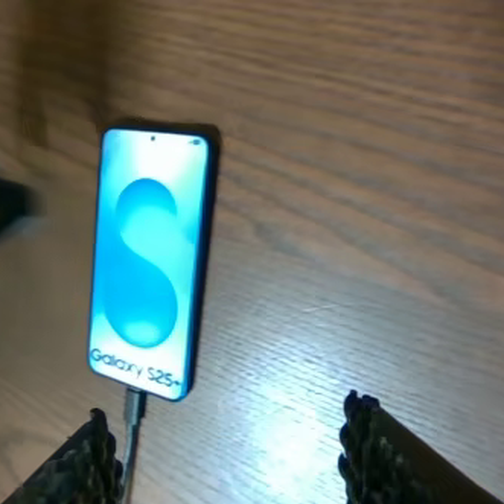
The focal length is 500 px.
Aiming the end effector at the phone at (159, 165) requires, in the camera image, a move up.
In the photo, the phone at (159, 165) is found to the left of the gripper.
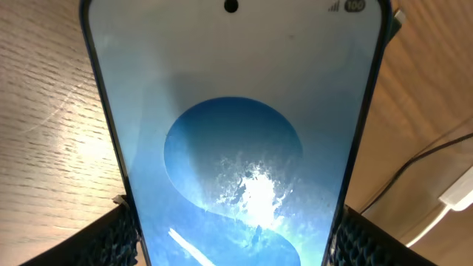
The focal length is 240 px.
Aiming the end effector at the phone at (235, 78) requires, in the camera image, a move up.
